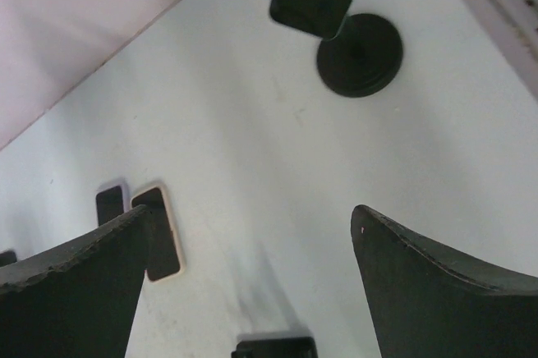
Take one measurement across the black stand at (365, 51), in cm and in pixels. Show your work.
Real size ≈ 10.9 cm
Edges: (330, 88), (392, 24)
Size in the image = √((392 - 330)² + (88 - 24)²) = 89 px
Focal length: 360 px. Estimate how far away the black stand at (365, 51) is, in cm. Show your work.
Distance = focal length × real size / size in the image = 360 × 10.9 / 89 = 44.1 cm
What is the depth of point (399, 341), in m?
0.102
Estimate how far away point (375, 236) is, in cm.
12.1
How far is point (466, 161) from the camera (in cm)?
40.5
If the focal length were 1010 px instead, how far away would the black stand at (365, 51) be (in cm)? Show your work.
Distance = focal length × real size / size in the image = 1010 × 10.9 / 89 = 123.7 cm
